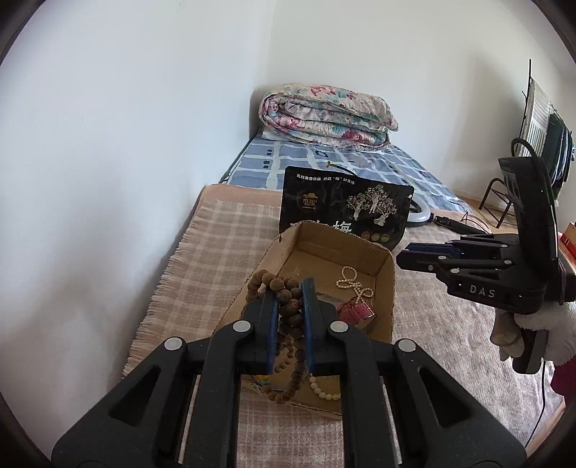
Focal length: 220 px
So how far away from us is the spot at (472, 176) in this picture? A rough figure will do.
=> It's about 163 cm away.
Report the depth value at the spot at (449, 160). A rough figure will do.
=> Roughly 158 cm from the viewpoint.
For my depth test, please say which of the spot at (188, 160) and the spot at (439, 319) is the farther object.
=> The spot at (188, 160) is the farther one.
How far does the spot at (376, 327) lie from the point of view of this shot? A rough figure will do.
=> It's 25 cm away.
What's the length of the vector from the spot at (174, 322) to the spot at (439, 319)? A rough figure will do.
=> Roughly 41 cm in a straight line.
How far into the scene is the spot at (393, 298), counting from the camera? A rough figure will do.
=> The depth is 25 cm.
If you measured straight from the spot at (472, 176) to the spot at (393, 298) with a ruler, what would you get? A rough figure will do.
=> The distance is about 229 cm.
